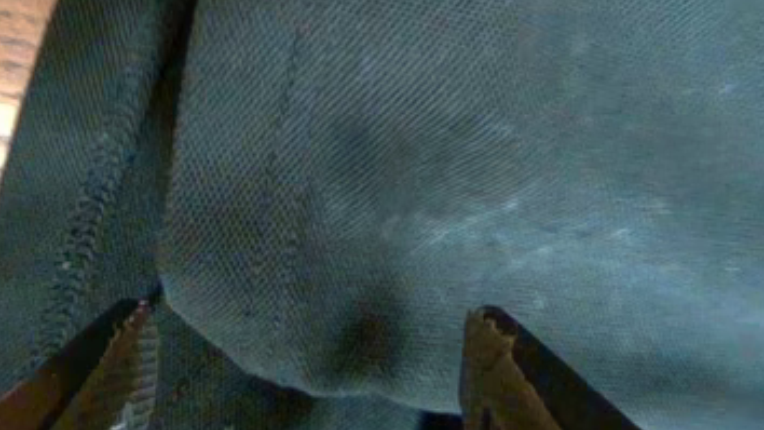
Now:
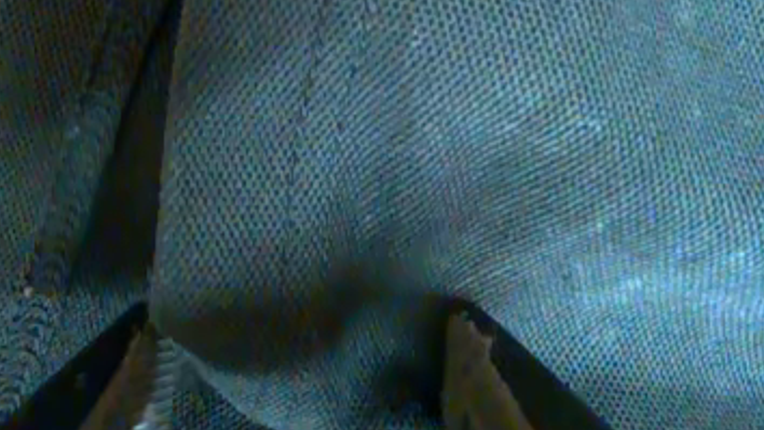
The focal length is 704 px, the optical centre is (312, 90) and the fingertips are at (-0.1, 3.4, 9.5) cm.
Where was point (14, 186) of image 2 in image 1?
[54, 181]
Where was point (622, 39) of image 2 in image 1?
[528, 64]
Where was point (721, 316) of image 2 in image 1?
[618, 283]
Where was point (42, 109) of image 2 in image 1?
[78, 120]
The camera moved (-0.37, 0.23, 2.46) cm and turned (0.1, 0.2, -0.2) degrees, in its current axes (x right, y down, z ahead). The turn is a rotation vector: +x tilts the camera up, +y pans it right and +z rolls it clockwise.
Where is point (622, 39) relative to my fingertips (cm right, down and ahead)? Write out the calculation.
Same point in image 1: (528, 64)
Lens distortion: small
Corrected for the turn = (528, 64) rotated by (-0.1, -0.2, 0.2) degrees = (525, 66)
Shift in x = 525 - 622 = -97 px
Pixels from centre = 525 - 312 = 213 px
Depth = (focal length · move right - pixels from centre · move ahead) / shift = (704 · (-0.37) - 213 · 2.46) / (-97) = (-260.48 - 523.98) / (-97) = -784.46 / (-97) = 8.1 cm
Right of the camera = (x - centre x) · depth / focal length = (622 - 312) · 8.1 / 704 = 3.6 cm
Down from the camera = (y - centre y) · depth / focal length = (39 - 90) · 8.1 / 704 = -0.6 cm
From the fingertips = (right, down, depth) - fingertips = (3.6, -0.6, 8.1) - (-0.1, 3.4, 9.5) = (3.7, -4.0, -1.4) cm
If I closed now, would that point be between the fingertips? no
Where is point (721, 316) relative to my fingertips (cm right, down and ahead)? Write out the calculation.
Same point in image 1: (618, 283)
Lens distortion: small
Corrected for the turn = (618, 283) rotated by (-0.1, -0.2, 0.2) degrees = (615, 285)
Shift in x = 615 - 721 = -106 px
Pixels from centre = 615 - 312 = 303 px
Depth = (focal length · move right - pixels from centre · move ahead) / shift = (704 · (-0.37) - 303 · 2.46) / (-106) = (-260.48 - 745.38) / (-106) = -1005.86 / (-106) = 9.5 cm
Right of the camera = (x - centre x) · depth / focal length = (721 - 312) · 9.5 / 704 = 5.5 cm
Down from the camera = (y - centre y) · depth / focal length = (316 - 90) · 9.5 / 704 = 3.0 cm
From the fingertips = (right, down, depth) - fingertips = (5.5, 3.0, 9.5) - (-0.1, 3.4, 9.5) = (5.6, -0.4, 0.0) cm
If I closed now, would that point be between the fingertips? no
